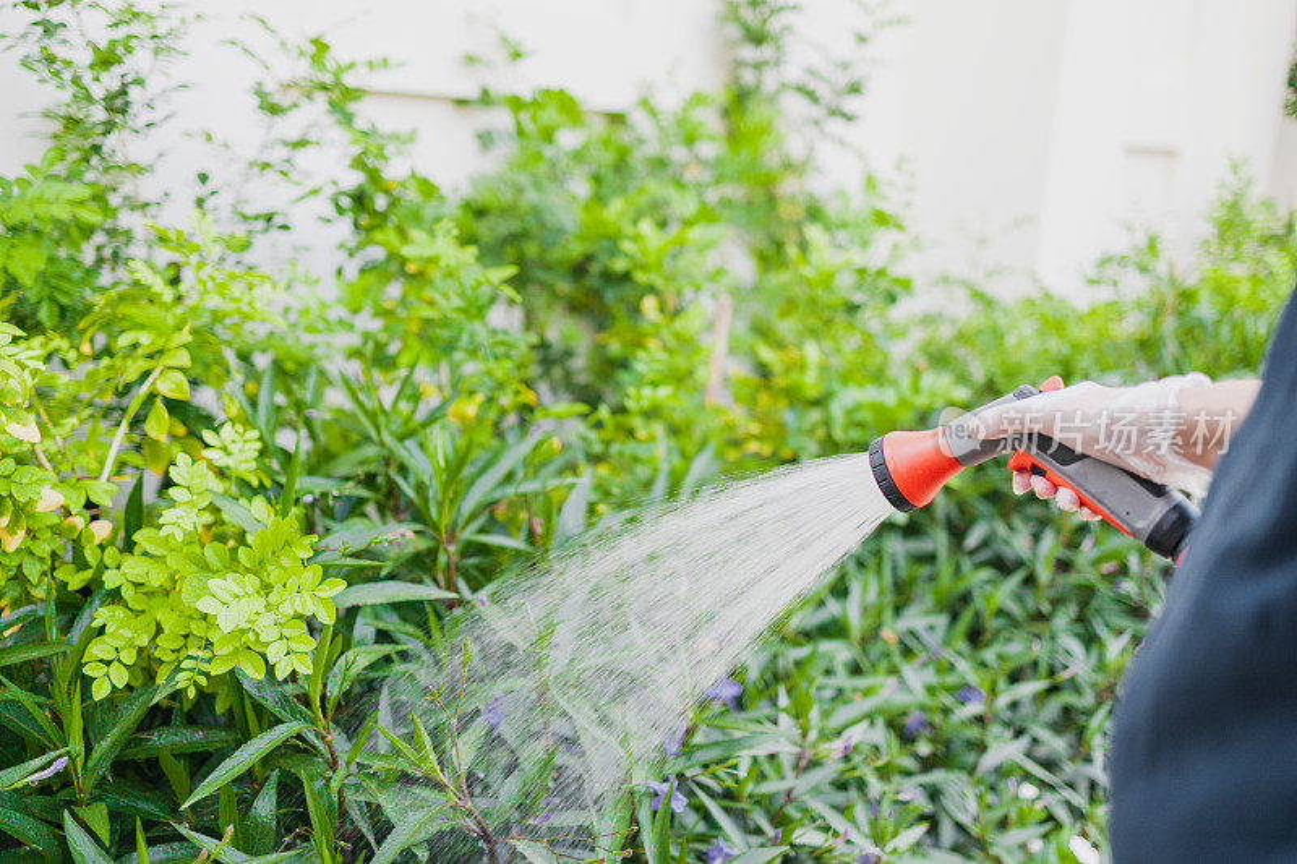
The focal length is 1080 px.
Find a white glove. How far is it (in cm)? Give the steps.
Pixel: (1108, 432)
Endpoints: (981, 428), (1185, 433)
Apparent size = sqrt((1185 - 981)^2 + (433 - 428)^2) = 204 px
Real size: about 11.7 cm
Depth = focal length * real size / apparent size = 1080 * 11.7 / 204 = 61.9 cm
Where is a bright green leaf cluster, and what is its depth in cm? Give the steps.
Pixel: (209, 582)
Endpoints: (102, 696), (258, 440)
Apparent size = sqrt((258 - 102)^2 + (696 - 440)^2) = 300 px
Real size: about 18.3 cm
Depth = focal length * real size / apparent size = 1080 * 18.3 / 300 = 65.9 cm
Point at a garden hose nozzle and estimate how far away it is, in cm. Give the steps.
Pixel: (1038, 457)
Endpoints: (876, 441), (1197, 513)
Apparent size = sqrt((1197 - 876)^2 + (513 - 441)^2) = 329 px
Real size: about 19.8 cm
Depth = focal length * real size / apparent size = 1080 * 19.8 / 329 = 65.0 cm
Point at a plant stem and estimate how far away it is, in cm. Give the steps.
Pixel: (128, 422)
Endpoints: (99, 480), (159, 365)
Apparent size = sqrt((159 - 99)^2 + (480 - 365)^2) = 130 px
Real size: about 8.9 cm
Depth = focal length * real size / apparent size = 1080 * 8.9 / 130 = 73.9 cm
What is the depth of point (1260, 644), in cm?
43.8
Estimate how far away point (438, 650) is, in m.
0.779
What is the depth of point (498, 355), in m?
1.027
